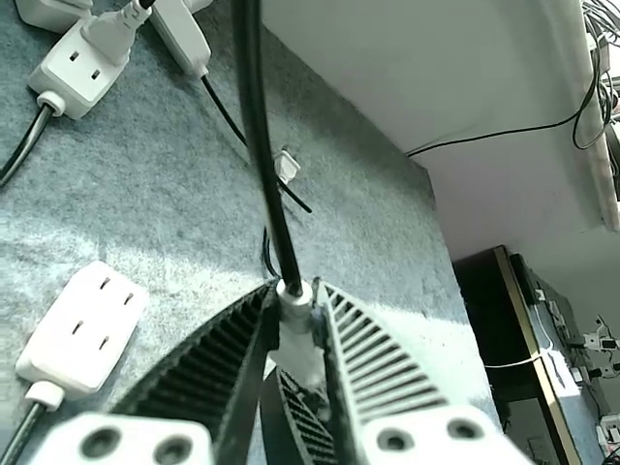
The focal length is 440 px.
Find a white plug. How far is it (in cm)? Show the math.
Location: (72, 353)
Edge pixels: (44, 317), (116, 362)
Apparent size = sqrt((116 - 44)^2 + (362 - 317)^2) = 85 px
True size ≈ 3.2 cm
Distance = focal length * true size / apparent size = 440 * 3.2 / 85 = 16.6 cm
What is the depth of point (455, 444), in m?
0.07
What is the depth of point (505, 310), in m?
1.10
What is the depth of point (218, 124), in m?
0.32
